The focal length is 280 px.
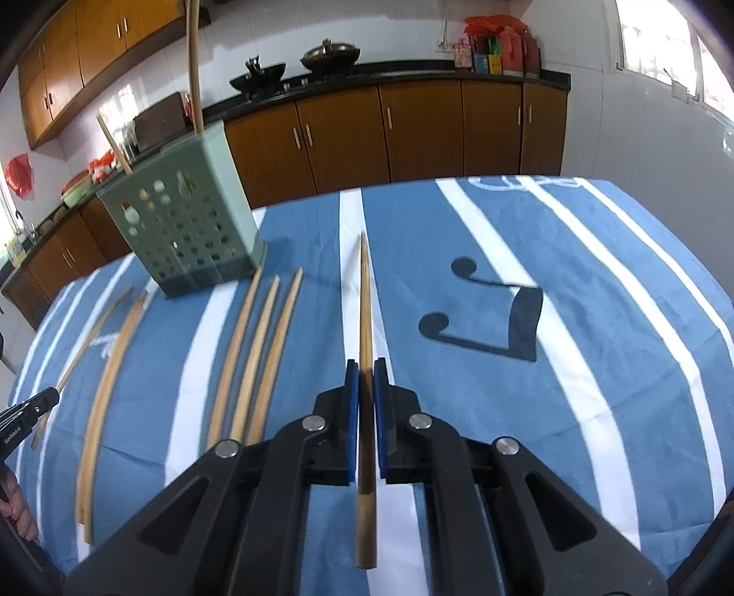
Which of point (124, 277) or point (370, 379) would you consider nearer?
point (370, 379)

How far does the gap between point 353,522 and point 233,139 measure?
1.431 m

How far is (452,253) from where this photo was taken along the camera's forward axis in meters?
0.245

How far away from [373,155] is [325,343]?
4.266ft

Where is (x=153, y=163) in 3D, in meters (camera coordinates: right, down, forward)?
(-0.169, -0.108, 0.157)

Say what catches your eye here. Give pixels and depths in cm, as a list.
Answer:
- green perforated utensil holder [183,220]: 20.4 cm

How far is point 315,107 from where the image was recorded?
41.36 inches

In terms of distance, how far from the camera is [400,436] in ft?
0.251

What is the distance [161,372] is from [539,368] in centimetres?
28.9

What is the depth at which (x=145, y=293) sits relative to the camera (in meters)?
0.276

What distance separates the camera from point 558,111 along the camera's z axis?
43.33 inches

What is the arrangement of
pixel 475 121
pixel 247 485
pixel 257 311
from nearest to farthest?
pixel 247 485, pixel 257 311, pixel 475 121

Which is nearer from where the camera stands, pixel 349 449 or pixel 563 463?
pixel 349 449

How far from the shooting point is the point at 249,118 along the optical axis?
40.14 inches

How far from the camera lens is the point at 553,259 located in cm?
22.2

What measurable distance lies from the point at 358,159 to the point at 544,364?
133.7 centimetres

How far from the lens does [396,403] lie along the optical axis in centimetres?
9.1

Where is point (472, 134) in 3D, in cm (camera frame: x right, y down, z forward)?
(56.0, -86.3, 122.2)
